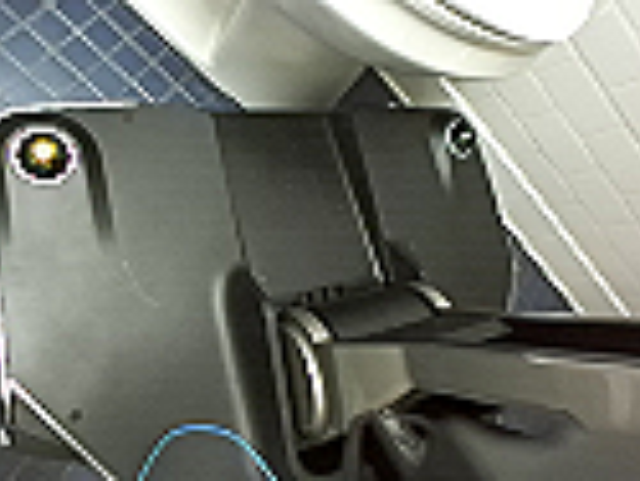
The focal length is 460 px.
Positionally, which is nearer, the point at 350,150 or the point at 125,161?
the point at 125,161

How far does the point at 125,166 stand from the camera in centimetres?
44.1

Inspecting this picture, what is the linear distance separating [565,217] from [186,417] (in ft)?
3.18

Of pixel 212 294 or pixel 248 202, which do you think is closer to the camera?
pixel 212 294

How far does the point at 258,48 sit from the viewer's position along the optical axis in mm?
705

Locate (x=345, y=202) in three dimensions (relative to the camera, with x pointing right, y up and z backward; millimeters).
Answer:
(33, 50, -609)

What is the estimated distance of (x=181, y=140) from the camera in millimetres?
479

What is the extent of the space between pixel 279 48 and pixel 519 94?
1.593 ft

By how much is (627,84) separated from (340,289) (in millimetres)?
604

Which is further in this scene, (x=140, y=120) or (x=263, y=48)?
(x=263, y=48)

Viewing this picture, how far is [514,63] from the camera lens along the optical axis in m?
0.55

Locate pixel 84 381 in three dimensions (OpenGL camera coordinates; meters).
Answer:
(-0.202, -0.121, -0.379)

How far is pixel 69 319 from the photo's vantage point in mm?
385

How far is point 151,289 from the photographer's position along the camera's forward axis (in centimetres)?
42.6

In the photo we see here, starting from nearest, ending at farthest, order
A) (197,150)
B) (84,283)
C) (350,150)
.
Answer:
(84,283), (197,150), (350,150)

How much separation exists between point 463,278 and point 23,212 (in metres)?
0.53

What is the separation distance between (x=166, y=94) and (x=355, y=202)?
387 millimetres

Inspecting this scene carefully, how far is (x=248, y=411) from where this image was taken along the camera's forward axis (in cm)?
43.8

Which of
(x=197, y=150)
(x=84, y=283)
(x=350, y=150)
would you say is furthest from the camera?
(x=350, y=150)

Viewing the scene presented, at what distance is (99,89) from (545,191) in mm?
918

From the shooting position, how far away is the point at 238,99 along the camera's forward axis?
815 mm

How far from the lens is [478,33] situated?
47.6 centimetres

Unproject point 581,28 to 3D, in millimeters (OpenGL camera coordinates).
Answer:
(406, 331, -743)
